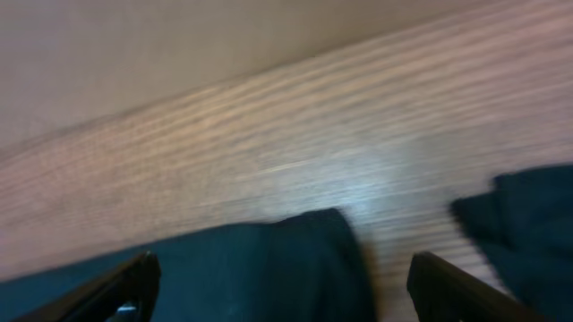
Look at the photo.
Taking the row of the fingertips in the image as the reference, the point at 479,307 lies below it.
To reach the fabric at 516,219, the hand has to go right.
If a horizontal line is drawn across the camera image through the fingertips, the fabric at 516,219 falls above it.
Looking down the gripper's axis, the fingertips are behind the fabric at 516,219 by 0.06 metres.
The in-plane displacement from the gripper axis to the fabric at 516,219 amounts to 0.12 metres to the right and 0.02 metres down.
